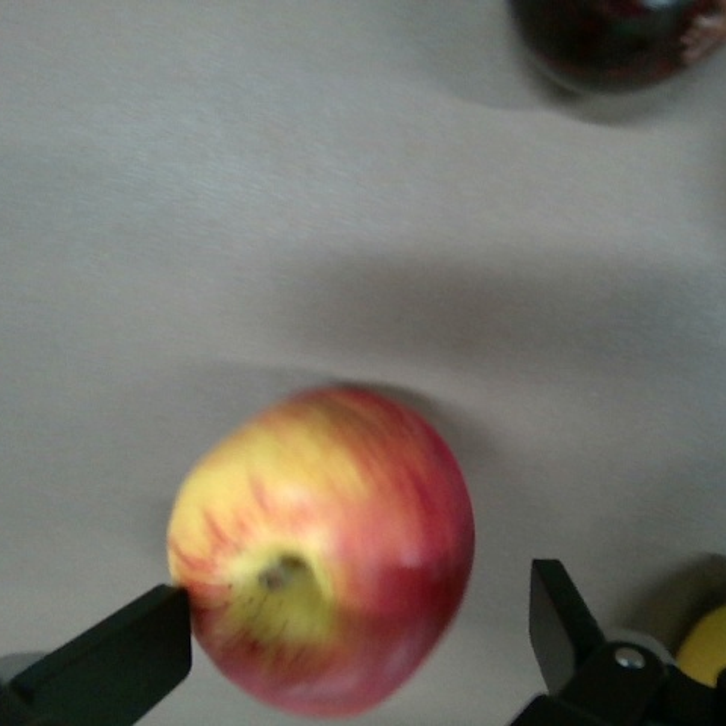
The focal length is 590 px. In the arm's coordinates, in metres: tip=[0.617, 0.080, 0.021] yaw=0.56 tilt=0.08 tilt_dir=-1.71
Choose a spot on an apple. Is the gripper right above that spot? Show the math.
Apple: at (322, 546)
Spot straight below the gripper: (358, 591)
Error right in the image ≈ -0.003 m
Error up in the image ≈ 0.029 m
Image right, in the arm's axes = (cos(yaw), sin(yaw)) = (cos(0.56), sin(0.56)) = (0.847, 0.531)
Image up, in the arm's axes = (-sin(yaw), cos(yaw)) = (-0.531, 0.847)
Move = error right × image right + error up × image up = -0.003 × (0.847, 0.531) + 0.029 × (-0.531, 0.847) = (-0.018, 0.023) m
New position = tip + move = (0.617, 0.080) + (-0.018, 0.023) = (0.599, 0.103) m
Length of the move = √((-0.018)² + 0.023²) = 0.029 m
Lined up (within 0.02 m)? 0.029 ≥ 0.02, so no
